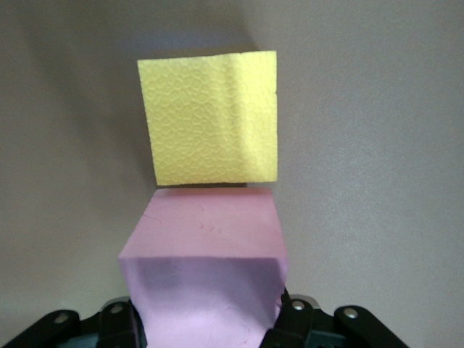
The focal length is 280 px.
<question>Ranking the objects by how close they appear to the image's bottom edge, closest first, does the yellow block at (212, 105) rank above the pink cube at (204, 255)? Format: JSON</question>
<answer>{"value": "no"}</answer>
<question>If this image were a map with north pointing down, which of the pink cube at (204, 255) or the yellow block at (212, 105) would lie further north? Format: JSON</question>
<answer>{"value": "the pink cube"}</answer>
